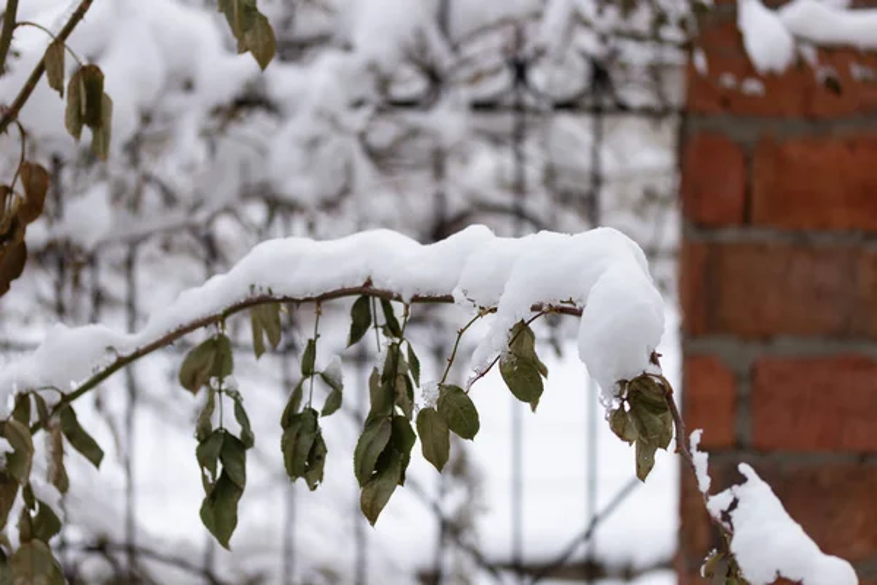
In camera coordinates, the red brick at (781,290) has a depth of 1.50 metres.
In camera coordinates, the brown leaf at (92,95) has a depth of 0.93 metres.
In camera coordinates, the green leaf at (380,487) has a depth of 0.82 metres.
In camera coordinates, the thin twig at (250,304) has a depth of 0.89 metres.
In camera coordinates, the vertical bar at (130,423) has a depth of 1.92 metres.
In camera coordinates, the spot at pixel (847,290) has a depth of 1.50 metres.
